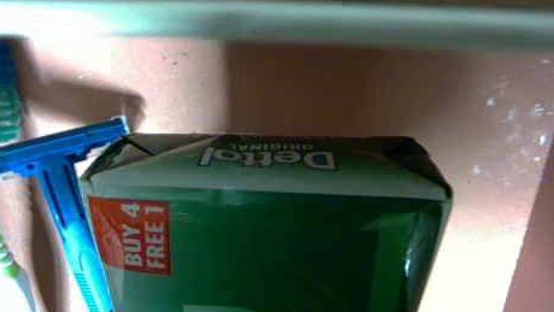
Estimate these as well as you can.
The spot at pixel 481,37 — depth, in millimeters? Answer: 107 millimeters
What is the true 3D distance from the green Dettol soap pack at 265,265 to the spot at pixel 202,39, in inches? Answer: 2.9 inches
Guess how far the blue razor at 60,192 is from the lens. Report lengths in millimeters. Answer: 98 millimeters
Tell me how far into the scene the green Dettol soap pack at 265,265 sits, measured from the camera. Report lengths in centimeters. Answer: 5.7 centimeters
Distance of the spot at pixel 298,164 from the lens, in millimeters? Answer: 61 millimeters
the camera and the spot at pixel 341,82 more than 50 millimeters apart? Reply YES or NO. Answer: YES
